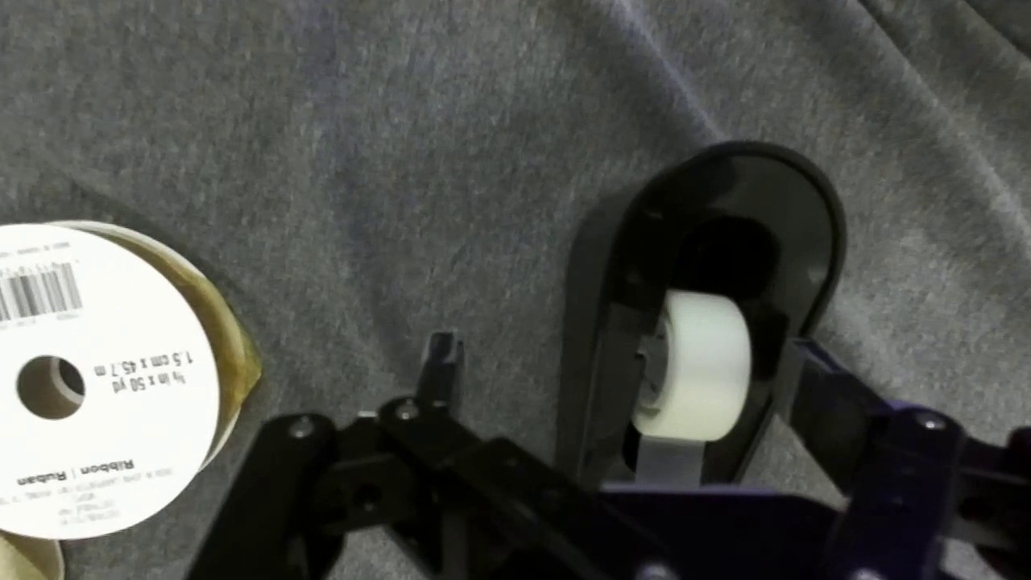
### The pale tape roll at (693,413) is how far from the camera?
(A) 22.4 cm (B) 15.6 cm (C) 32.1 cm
(B) 15.6 cm

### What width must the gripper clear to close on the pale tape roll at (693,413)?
2.2 cm

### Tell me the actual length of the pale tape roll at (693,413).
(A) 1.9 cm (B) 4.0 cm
(B) 4.0 cm

